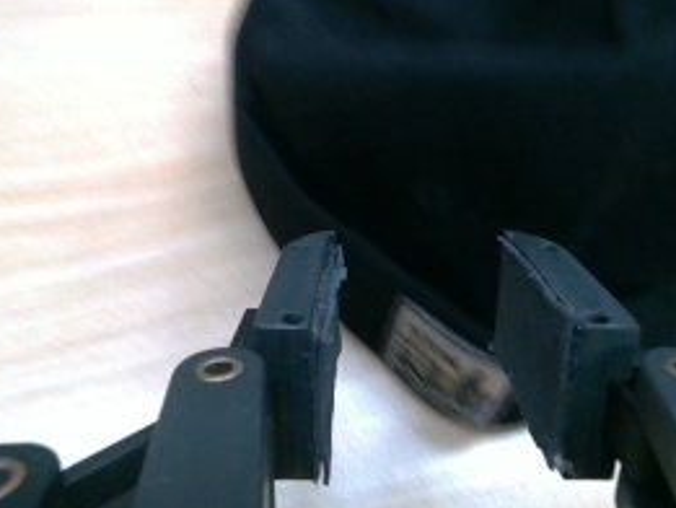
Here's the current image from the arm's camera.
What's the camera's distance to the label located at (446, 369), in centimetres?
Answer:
Approximately 13.8 centimetres.
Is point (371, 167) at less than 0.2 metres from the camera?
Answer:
yes
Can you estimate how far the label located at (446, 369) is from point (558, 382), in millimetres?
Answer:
They're about 62 millimetres apart.
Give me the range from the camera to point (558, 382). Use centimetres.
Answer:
Close to 7.7 centimetres.
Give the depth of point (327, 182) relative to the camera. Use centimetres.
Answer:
Its depth is about 14.8 centimetres.
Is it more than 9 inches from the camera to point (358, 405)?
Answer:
no
